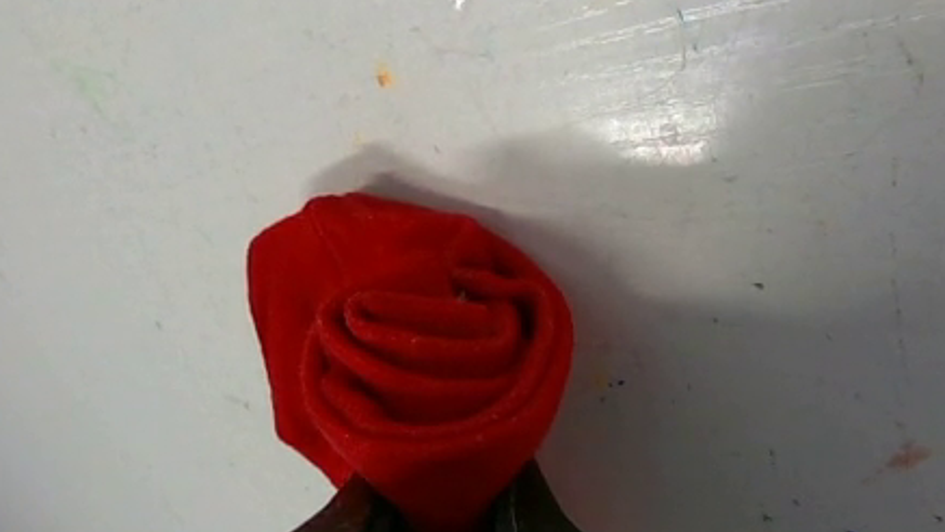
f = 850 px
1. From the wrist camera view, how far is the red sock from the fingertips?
3.4 cm.
